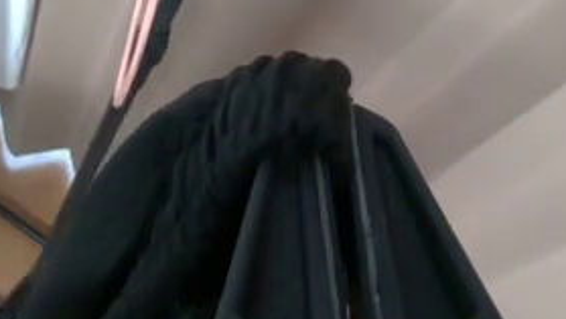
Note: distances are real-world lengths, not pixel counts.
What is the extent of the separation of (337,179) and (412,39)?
0.65 meters

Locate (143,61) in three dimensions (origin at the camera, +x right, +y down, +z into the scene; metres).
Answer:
(-0.130, -0.091, 0.621)

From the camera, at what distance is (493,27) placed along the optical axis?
26.58 inches

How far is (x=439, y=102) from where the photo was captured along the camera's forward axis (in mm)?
777

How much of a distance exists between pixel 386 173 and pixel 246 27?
2.544ft

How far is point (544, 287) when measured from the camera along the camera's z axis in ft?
3.02

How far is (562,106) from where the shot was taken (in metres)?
0.69

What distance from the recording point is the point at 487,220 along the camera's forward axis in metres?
0.87

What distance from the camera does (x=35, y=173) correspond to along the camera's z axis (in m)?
1.38

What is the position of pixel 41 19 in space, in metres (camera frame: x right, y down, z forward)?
(-0.348, -0.203, 0.961)

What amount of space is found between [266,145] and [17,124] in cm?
122.8

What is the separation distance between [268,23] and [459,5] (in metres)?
0.26

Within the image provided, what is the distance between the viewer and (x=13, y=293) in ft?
3.98

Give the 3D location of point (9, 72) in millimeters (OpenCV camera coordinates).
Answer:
(-411, -131, 1000)

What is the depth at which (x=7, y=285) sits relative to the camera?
1239 mm

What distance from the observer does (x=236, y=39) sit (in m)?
0.88

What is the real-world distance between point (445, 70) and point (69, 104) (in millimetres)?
743
